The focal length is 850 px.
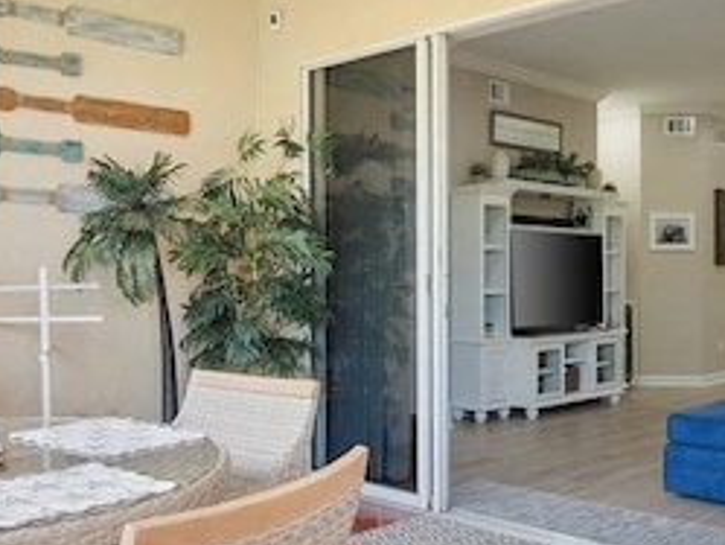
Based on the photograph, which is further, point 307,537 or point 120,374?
point 120,374

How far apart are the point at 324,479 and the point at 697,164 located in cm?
828

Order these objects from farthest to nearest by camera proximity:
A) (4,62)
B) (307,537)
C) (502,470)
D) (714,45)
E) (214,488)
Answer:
1. (714,45)
2. (502,470)
3. (4,62)
4. (214,488)
5. (307,537)

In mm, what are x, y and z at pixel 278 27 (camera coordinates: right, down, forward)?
(-502, -1407, 4913)

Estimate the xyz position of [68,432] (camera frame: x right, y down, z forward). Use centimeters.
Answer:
(-80, 43, 225)

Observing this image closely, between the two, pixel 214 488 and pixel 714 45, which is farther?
pixel 714 45

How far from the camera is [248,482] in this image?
2439mm

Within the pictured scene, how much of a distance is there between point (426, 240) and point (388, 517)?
53.7 inches

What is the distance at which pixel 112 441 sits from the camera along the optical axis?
84.2 inches

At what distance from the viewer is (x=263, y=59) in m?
5.00

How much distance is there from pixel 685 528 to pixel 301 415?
2.28 metres

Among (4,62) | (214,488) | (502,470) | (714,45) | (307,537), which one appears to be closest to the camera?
(307,537)

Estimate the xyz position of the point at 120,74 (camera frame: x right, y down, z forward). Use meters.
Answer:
(-1.27, -1.03, 4.39)

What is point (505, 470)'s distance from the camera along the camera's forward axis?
500 centimetres

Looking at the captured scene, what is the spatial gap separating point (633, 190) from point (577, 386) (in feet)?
7.48

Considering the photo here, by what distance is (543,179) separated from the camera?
7039mm

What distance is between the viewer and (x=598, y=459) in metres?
5.36

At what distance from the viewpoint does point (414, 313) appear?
428 centimetres

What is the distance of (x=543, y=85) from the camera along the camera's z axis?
24.2 feet

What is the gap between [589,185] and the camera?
7.66m

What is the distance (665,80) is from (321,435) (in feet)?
14.8

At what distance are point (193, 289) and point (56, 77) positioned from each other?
133cm

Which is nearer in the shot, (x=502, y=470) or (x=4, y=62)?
(x=4, y=62)
